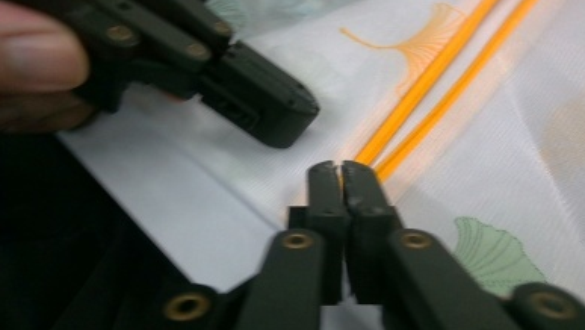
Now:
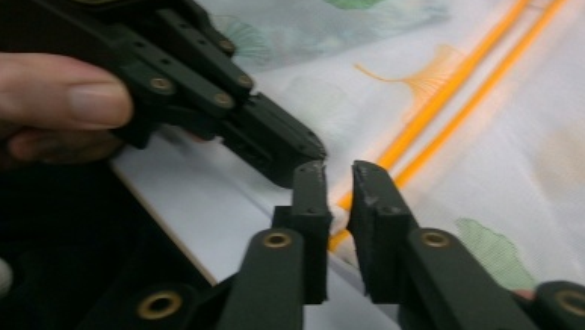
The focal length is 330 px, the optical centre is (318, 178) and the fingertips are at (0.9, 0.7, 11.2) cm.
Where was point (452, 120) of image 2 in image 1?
[452, 90]
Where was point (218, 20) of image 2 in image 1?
out of view
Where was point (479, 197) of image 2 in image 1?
[480, 184]
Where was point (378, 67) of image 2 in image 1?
[368, 32]
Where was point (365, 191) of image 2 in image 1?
[351, 192]
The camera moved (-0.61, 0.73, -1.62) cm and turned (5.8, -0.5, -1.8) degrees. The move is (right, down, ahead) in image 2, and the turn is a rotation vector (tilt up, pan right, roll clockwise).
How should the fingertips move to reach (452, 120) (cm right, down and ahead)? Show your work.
In image 1: (452, 90)
Lens distortion: small
Without the rotation = (452, 90) rotated by (-5.8, 0.5, 1.8) degrees = (455, 129)
Parallax in y = 129 - 120 = 9 px, too small to triangulate
Depth by eye ~ 15.4 cm
Right of the camera = (x - centre x) * depth / focal length = (452 - 318) * 15.4 / 330 = 6.3 cm
Down from the camera = (y - centre y) * depth / focal length = (120 - 178) * 15.4 / 330 = -2.7 cm
Offset = (right, down, depth) - fingertips = (6.3, -2.7, 15.4) - (0.9, 0.7, 11.2) = (5.4, -3.4, 4.2) cm
Between the fingers? no
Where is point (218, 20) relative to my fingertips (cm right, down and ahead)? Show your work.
In image 1: out of view, so can't triangulate
Depth by eye ~ 21.2 cm
Right of the camera = (x - centre x) * depth / focal length = (218 - 318) * 21.2 / 330 = -6.4 cm
Down from the camera = (y - centre y) * depth / focal length = (20 - 178) * 21.2 / 330 = -10.2 cm
Offset = (right, down, depth) - fingertips = (-6.4, -10.2, 21.2) - (0.9, 0.7, 11.2) = (-7.3, -10.9, 10.0) cm
Between the fingers? no
